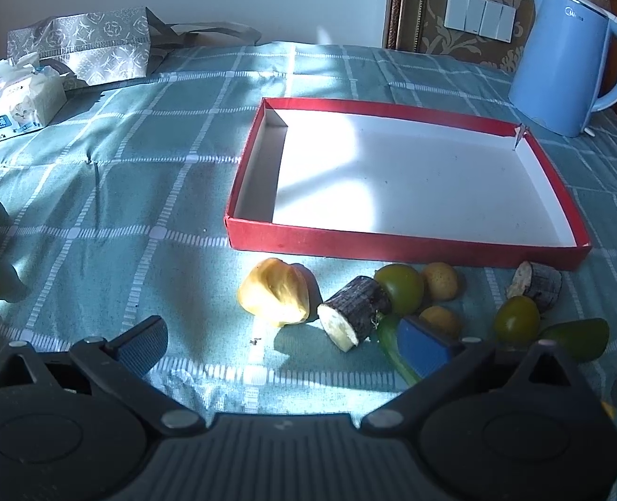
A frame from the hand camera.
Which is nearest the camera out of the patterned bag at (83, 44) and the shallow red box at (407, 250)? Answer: The shallow red box
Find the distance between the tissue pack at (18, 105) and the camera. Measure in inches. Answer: Approx. 13.0 inches
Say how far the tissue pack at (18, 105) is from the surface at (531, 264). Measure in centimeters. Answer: Approx. 62.0 centimeters
